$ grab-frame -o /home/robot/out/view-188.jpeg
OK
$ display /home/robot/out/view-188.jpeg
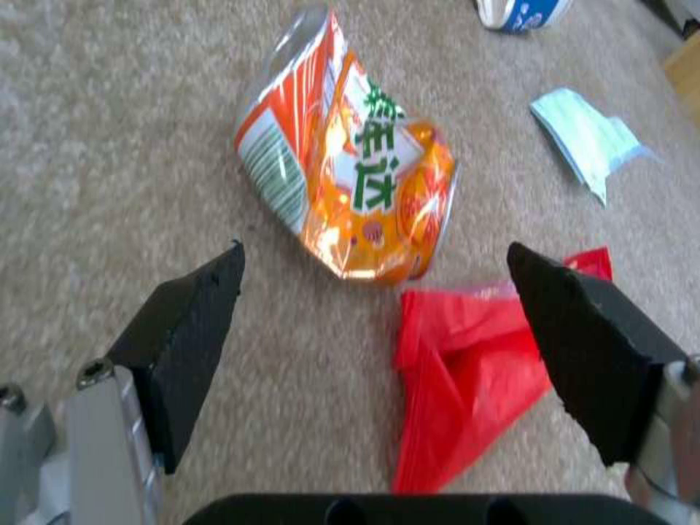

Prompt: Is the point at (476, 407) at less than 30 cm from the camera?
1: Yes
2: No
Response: 1

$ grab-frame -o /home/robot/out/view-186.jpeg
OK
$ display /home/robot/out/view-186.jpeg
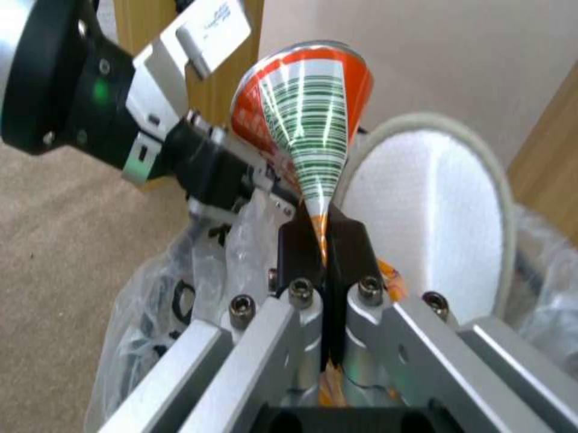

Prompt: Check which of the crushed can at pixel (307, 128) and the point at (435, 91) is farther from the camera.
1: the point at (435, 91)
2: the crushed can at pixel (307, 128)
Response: 1

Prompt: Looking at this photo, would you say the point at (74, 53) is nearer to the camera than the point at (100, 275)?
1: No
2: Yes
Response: 2

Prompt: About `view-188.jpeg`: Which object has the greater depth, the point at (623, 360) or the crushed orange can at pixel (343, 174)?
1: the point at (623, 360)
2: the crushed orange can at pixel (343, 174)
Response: 2

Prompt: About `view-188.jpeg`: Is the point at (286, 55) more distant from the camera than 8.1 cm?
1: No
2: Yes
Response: 2

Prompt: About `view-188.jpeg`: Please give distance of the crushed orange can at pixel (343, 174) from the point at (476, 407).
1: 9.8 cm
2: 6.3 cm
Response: 1

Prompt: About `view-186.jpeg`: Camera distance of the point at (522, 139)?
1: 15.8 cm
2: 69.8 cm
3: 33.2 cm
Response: 2

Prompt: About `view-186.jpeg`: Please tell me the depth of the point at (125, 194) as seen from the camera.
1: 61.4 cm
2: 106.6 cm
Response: 1

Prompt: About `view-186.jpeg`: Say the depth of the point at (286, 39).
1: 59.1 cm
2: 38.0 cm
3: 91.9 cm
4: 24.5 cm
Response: 3

